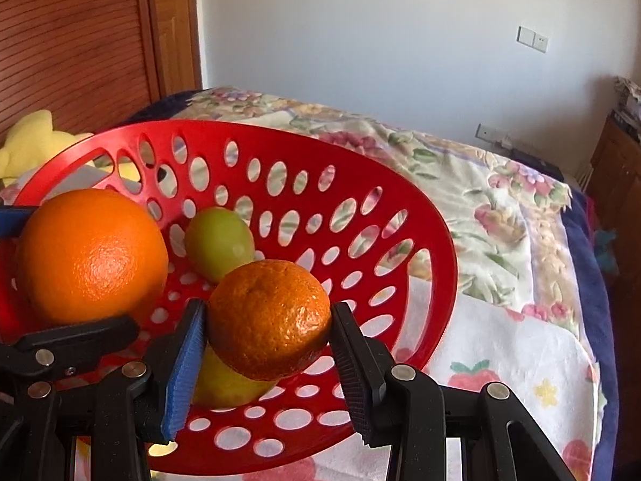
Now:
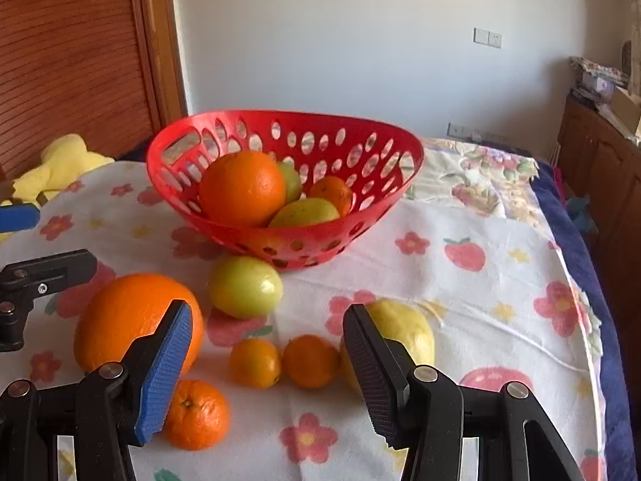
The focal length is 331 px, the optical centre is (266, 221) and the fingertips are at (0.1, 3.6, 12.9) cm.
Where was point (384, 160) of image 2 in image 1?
[386, 242]
